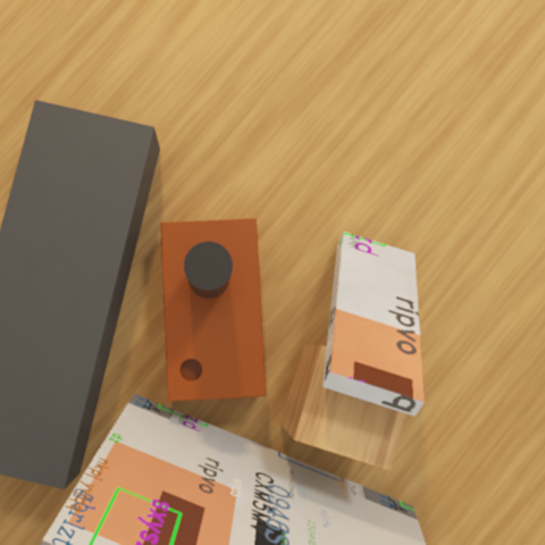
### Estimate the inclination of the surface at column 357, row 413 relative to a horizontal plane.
0 degrees

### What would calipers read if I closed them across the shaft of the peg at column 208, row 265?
0.02 metres

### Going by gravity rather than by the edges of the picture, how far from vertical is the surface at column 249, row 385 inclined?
90 degrees

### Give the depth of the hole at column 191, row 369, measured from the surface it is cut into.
0.01 metres

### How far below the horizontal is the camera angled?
82 degrees

